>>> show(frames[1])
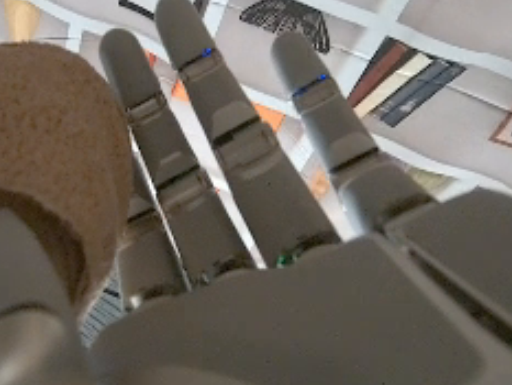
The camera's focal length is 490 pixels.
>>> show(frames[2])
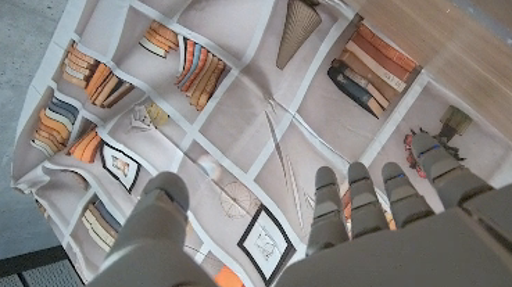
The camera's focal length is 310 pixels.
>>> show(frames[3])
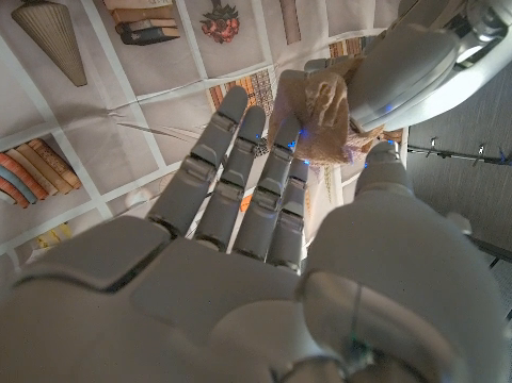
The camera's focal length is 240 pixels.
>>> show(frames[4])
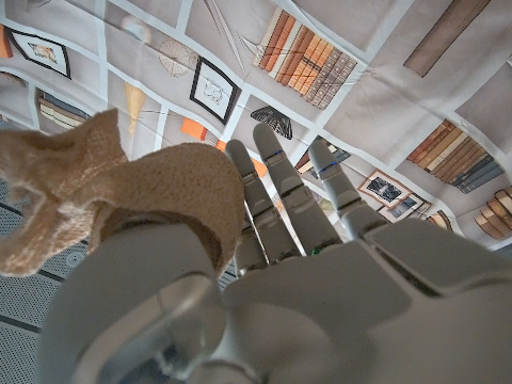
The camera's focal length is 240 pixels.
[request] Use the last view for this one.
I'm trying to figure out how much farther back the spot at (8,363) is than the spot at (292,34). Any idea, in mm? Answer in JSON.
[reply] {"answer_mm": 409}
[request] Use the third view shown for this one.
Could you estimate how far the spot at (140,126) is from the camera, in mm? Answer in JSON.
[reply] {"answer_mm": 557}
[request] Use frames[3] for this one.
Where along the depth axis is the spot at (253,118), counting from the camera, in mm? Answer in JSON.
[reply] {"answer_mm": 139}
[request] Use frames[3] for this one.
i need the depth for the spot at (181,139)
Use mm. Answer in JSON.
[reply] {"answer_mm": 604}
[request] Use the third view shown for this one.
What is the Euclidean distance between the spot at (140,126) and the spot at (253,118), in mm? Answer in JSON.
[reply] {"answer_mm": 501}
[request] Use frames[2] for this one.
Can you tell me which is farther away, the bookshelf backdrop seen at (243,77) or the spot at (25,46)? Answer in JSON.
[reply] {"answer": "spot at (25,46)"}
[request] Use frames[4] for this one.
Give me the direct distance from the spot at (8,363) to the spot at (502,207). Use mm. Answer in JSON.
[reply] {"answer_mm": 1659}
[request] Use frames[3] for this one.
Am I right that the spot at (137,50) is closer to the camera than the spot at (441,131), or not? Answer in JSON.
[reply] {"answer": true}
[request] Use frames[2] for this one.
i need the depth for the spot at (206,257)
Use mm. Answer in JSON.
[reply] {"answer_mm": 661}
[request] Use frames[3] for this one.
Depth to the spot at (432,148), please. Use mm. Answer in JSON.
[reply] {"answer_mm": 1742}
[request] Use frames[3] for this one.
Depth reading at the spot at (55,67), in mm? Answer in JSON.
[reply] {"answer_mm": 464}
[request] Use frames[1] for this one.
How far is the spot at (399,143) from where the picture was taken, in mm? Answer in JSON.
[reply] {"answer_mm": 689}
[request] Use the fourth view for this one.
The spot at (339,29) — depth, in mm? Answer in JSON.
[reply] {"answer_mm": 454}
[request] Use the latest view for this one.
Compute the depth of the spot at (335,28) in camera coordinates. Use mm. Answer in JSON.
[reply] {"answer_mm": 455}
